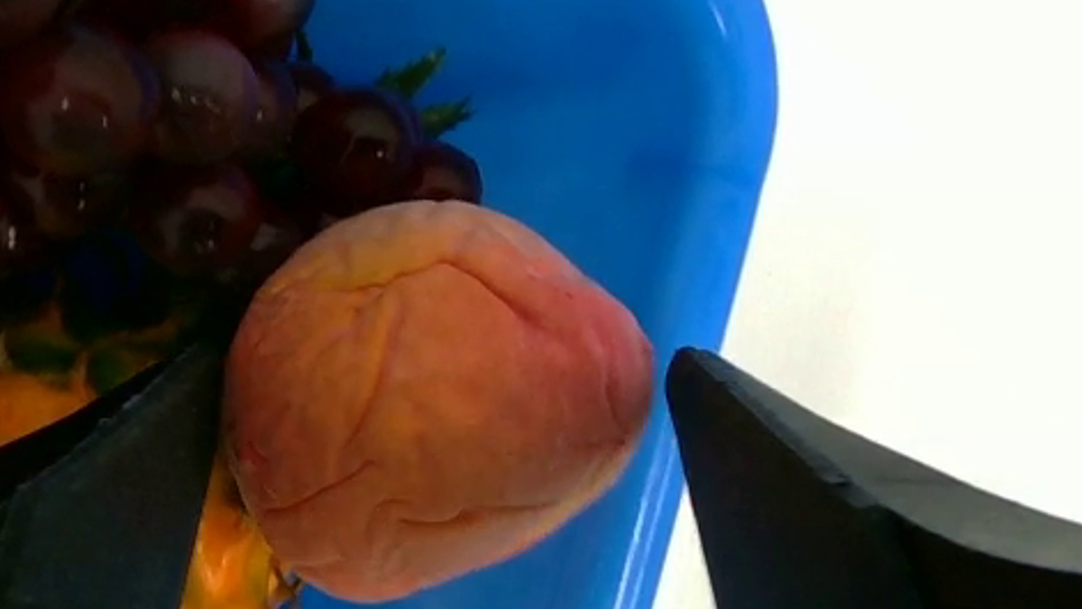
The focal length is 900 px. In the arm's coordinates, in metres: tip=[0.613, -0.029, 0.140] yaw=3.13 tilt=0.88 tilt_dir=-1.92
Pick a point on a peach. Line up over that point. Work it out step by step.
Peach: pixel (442, 394)
Where the gripper would land: (451, 374)
Gap right in the picture ≈ -0.008 m
Gap up in the picture ≈ 0.001 m
Picture right, in the arm's axes = (cos(yaw), sin(yaw)) = (cos(3.13), sin(3.13)) = (-1.000, 0.012)
Picture up, in the arm's axes = (-sin(yaw), cos(yaw)) = (-0.012, -1.000)
Move = gap right · picture right + gap up · picture up = -0.008 · (-1.000, 0.012) + 0.001 · (-0.012, -1.000) = (0.008, -0.001) m
Target = tip + move = (0.613, -0.029) + (0.008, -0.001) = (0.621, -0.030) m
Length of the move = √(0.008² + (-0.001)²) = 0.008 m
Already lined up (within 0.02 m)? 0.008 < 0.02, so yes
